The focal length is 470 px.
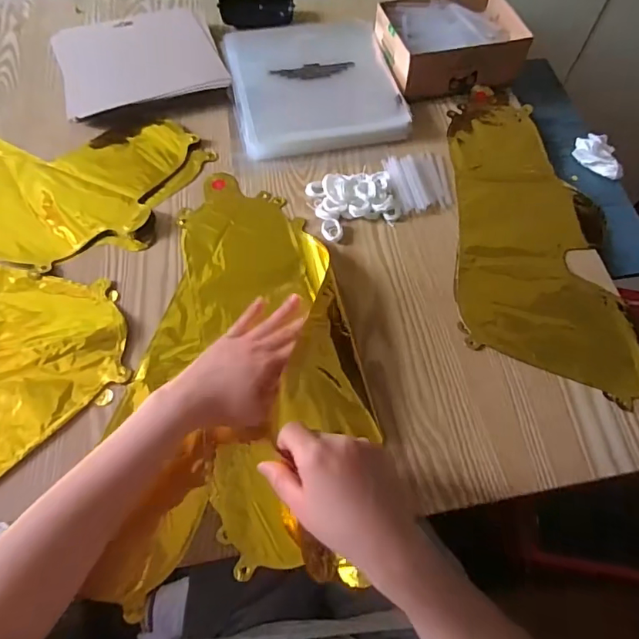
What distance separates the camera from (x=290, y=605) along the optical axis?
576 mm

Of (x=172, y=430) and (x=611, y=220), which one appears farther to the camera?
(x=611, y=220)

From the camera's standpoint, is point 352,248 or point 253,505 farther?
point 352,248

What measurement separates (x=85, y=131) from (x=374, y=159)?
37.1 cm

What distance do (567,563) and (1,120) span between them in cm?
111.5

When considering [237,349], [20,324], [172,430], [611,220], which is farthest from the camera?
[611,220]

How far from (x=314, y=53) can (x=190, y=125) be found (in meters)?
0.205

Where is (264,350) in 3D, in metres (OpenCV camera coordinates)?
(-0.049, 0.027, 0.428)

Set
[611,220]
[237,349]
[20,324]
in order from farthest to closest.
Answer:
[611,220] > [20,324] > [237,349]

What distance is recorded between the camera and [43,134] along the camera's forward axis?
1.977ft

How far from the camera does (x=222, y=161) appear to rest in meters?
0.590

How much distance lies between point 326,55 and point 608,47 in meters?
1.089

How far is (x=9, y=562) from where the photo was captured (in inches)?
12.96

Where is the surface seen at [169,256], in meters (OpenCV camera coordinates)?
(-0.163, -0.071, 0.527)

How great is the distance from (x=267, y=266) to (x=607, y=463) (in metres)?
0.388

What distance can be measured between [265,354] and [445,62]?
1.555ft

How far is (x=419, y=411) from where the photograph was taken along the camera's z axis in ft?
1.473

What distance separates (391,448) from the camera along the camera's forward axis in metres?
0.435

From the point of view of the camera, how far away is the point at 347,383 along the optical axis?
43.3 centimetres

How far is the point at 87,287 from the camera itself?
509mm

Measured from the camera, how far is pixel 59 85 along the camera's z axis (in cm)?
63.2

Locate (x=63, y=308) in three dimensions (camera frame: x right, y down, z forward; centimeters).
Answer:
(-25.8, -1.2, 49.4)

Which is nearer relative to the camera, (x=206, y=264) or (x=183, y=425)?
(x=183, y=425)
